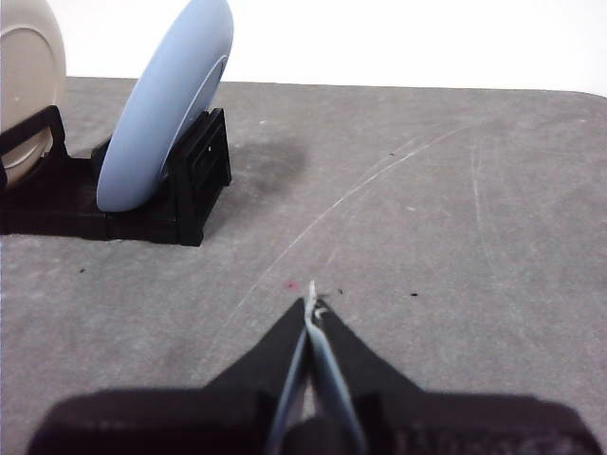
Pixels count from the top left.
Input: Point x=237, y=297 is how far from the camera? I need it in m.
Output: Maybe 0.304 m.
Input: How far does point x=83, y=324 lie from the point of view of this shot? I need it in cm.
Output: Somewhere near 28.0 cm.
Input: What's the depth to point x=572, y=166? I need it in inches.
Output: Maybe 19.2 in.
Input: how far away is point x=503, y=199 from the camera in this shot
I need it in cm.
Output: It's about 42.5 cm away.
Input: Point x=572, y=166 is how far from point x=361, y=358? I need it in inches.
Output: That's roughly 19.6 in.
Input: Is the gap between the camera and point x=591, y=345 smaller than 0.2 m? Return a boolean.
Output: false
